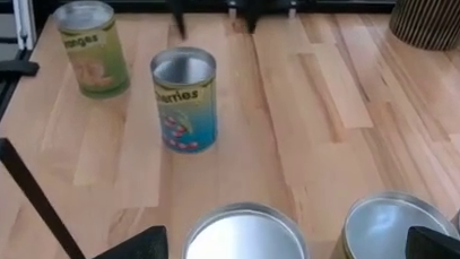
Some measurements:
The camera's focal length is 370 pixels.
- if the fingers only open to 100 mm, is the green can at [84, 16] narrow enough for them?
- Yes
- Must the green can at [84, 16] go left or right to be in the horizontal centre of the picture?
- Right
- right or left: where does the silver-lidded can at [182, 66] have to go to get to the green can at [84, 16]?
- Left
